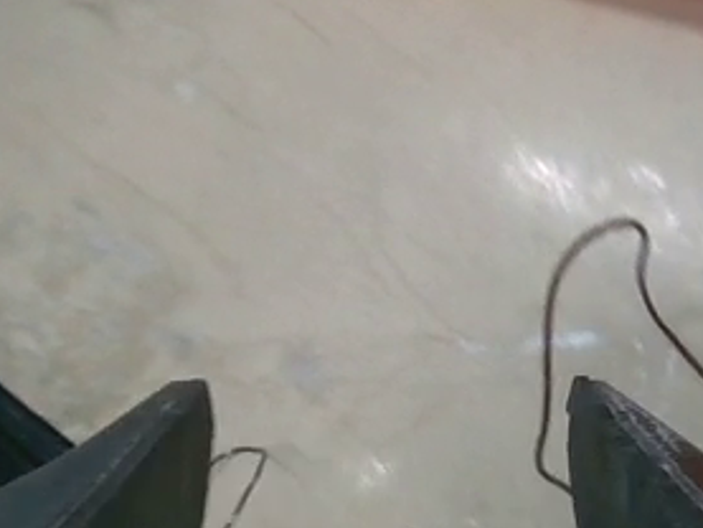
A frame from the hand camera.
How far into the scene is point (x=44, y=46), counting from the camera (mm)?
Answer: Approx. 464 mm
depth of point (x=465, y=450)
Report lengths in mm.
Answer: Approx. 304 mm
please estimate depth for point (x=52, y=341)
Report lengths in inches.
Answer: Approx. 16 in
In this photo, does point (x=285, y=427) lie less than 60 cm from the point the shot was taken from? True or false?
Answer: True
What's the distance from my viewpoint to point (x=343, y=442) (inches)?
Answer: Approx. 13 in
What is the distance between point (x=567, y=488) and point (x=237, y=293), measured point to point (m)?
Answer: Approx. 0.14 m
